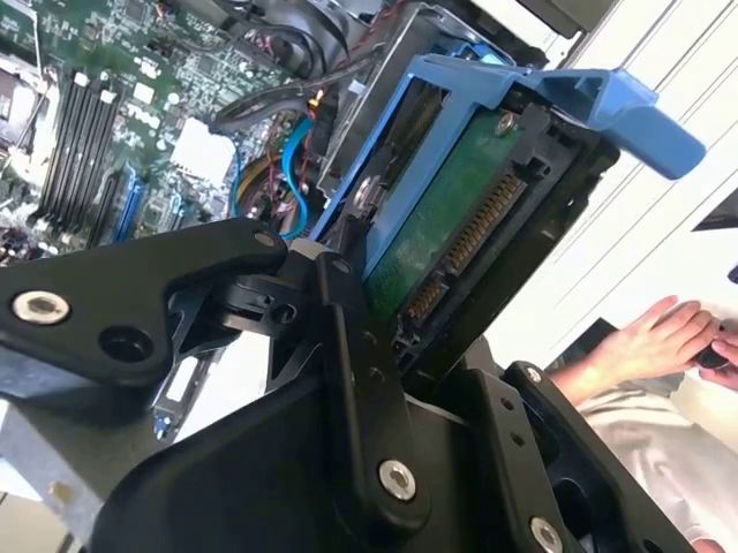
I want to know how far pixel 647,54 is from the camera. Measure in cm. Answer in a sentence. Seen from the camera, pixel 647,54 lies at a depth of 36.5 cm.
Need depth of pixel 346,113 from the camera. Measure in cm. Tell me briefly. From the lens, pixel 346,113 is about 27.9 cm away.
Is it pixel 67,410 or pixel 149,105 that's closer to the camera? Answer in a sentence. Looking at pixel 67,410 and pixel 149,105, the camera sits closer to pixel 67,410.
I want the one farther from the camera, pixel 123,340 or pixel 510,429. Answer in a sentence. Ranking pixel 123,340 and pixel 510,429 by depth, the farther comes out as pixel 510,429.
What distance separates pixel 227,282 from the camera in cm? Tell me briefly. The camera's distance to pixel 227,282 comes out to 10.0 cm.
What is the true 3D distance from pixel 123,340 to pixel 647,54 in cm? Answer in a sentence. In the real scene, pixel 123,340 and pixel 647,54 are separated by 43.8 cm, point to point.
